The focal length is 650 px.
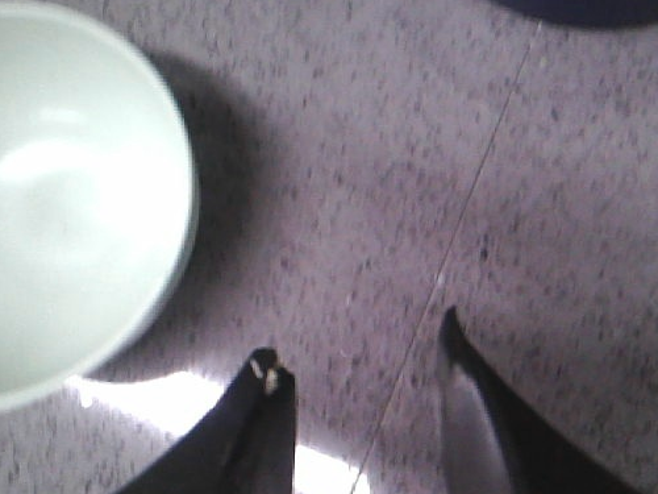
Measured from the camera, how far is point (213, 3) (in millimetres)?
270

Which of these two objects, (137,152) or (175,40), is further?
(175,40)

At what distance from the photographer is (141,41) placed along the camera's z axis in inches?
10.62

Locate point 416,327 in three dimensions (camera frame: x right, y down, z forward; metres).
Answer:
(0.033, 0.030, 0.242)

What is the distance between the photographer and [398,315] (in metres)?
0.24

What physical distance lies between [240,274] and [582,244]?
0.426 ft

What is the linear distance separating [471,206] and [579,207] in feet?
0.13

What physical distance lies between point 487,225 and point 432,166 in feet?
0.10

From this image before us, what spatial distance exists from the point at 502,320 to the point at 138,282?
13.6cm

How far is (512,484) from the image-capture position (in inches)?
2.82

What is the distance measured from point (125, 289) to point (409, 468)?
4.83 inches

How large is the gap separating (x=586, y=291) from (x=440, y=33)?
11.6 cm

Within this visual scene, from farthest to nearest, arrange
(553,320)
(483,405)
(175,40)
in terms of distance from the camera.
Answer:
(175,40), (553,320), (483,405)

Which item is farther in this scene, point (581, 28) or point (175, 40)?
point (175, 40)

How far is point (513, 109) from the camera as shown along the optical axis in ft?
0.82

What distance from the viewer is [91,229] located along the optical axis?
0.840ft

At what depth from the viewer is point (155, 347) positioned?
0.25 meters

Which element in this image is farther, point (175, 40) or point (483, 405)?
point (175, 40)

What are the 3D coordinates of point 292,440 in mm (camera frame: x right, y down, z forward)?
(-6, 33, 114)

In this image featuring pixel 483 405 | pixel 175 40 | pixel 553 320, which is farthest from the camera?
pixel 175 40

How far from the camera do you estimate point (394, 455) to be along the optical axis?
0.24m

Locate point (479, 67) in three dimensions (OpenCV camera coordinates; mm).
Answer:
(60, -72, 255)

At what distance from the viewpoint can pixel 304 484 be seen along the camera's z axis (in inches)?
9.35
